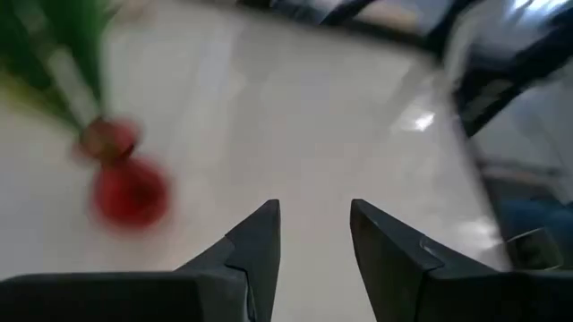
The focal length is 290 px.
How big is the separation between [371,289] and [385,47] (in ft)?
1.92

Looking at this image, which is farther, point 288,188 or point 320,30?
point 320,30

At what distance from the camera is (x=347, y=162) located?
0.39 metres

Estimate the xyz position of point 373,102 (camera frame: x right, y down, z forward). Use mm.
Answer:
(137, -100, 471)

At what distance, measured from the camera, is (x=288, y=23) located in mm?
551

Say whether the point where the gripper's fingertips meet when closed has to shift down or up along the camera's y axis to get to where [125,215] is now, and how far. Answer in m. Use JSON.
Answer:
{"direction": "down", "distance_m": 0.025}

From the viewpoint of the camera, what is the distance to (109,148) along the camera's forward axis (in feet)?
0.67

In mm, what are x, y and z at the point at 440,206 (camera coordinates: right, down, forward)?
(198, 56, 378)

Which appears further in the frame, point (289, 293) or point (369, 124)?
point (369, 124)

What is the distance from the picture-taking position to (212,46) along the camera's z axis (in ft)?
1.51

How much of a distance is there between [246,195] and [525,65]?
0.67 meters

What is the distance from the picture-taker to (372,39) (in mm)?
586

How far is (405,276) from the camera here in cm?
6.6

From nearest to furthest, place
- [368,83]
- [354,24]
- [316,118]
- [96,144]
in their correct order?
[96,144]
[316,118]
[368,83]
[354,24]

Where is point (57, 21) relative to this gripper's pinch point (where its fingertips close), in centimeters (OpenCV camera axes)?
(-14.9, -10.4, 6.2)

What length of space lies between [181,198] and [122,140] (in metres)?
0.11

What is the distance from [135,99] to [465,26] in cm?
56.7

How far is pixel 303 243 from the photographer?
308mm

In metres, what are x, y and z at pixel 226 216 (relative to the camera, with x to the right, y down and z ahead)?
(-0.067, 0.055, 0.306)

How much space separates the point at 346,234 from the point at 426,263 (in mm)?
272

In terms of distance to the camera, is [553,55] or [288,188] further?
[553,55]

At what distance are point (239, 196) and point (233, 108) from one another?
134 mm

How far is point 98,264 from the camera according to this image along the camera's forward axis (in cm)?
25.5

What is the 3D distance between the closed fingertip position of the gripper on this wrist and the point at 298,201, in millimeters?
228

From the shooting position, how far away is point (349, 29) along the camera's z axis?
57.6 centimetres

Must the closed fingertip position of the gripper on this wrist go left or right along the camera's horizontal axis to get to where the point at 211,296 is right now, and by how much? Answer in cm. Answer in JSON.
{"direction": "left", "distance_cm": 2.1}

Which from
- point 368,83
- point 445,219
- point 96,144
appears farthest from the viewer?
point 368,83
